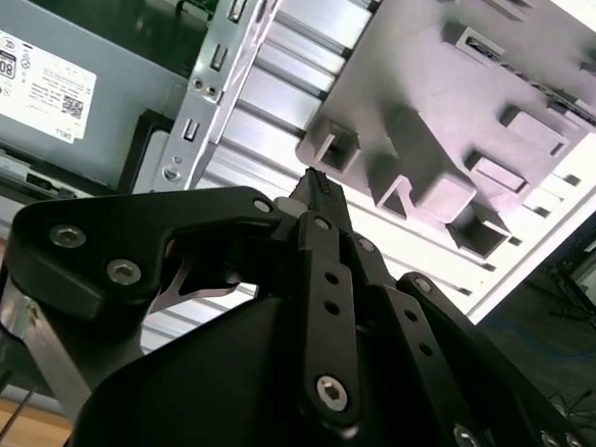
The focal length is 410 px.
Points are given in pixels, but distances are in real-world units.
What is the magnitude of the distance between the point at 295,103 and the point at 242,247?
26.6cm

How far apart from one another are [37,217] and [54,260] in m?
0.01

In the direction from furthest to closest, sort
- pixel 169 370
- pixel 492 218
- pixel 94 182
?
1. pixel 492 218
2. pixel 94 182
3. pixel 169 370

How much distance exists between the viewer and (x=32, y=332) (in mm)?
75

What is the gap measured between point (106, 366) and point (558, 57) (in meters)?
0.39

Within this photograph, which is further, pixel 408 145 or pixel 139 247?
pixel 408 145

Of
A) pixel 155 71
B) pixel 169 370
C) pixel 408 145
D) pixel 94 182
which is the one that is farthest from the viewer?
pixel 408 145

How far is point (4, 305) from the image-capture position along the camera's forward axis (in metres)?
0.08

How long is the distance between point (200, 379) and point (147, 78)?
0.565ft

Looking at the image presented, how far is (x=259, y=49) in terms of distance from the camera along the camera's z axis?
33.0 cm

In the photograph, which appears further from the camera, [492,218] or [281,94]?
[492,218]

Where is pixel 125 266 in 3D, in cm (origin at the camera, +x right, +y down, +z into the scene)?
(-3.3, 0.8, 7.6)

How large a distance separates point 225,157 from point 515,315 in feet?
5.14

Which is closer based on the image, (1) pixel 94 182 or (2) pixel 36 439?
(1) pixel 94 182

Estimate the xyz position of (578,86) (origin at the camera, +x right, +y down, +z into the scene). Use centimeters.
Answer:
(23.2, -11.4, 33.5)

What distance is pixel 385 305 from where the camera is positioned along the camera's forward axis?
3.90 inches

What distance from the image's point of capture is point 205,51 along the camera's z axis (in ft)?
0.58

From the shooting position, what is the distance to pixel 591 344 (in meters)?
1.69

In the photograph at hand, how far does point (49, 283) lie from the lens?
7.0cm

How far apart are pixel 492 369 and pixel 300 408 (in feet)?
0.19

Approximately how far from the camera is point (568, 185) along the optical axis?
391 millimetres

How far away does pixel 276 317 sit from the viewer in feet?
0.28

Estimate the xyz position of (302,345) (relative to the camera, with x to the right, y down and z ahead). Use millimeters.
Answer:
(1, 22, 73)
